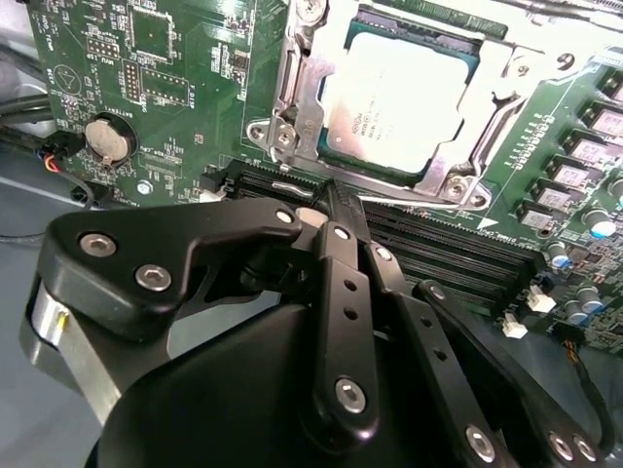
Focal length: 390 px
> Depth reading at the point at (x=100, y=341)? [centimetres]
about 6.8 cm
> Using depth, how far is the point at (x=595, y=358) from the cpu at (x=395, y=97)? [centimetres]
about 17.2 cm
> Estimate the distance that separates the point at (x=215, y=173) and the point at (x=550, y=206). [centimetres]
about 13.4 cm
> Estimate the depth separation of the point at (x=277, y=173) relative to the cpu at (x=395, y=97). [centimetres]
about 3.9 cm
